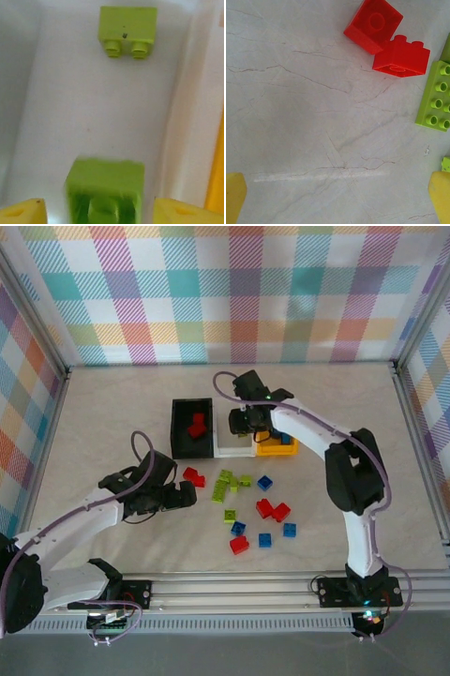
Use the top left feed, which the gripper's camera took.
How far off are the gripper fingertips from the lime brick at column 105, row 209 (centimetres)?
3.1 cm.
